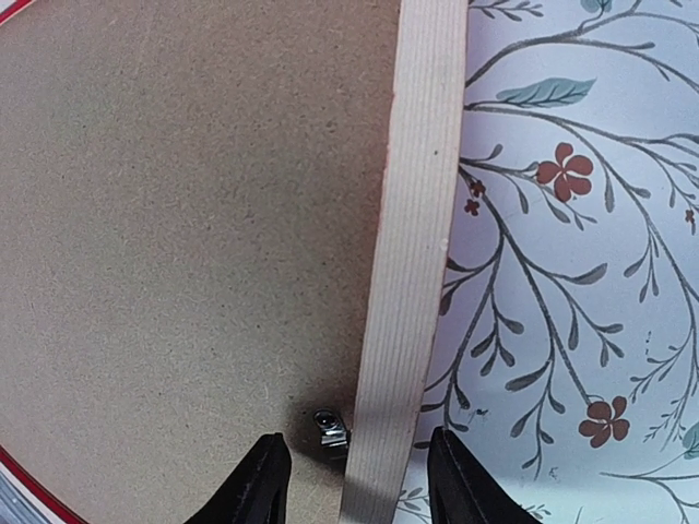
Comparing how far pixel (661, 155) and pixel (340, 487) are from the camera, the nearer is pixel (661, 155).
The photo places pixel (84, 78) at a depth of 11.1 cm.
The actual distance between pixel (340, 487) and pixel (661, 155) is close to 14.2 cm.
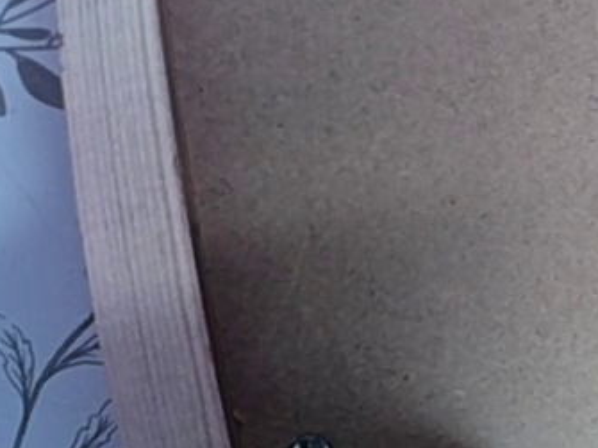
The photo places pixel (195, 441) at a depth of 8.4 cm.
The actual distance between pixel (382, 88) and pixel (443, 388) is close to 5.4 cm.
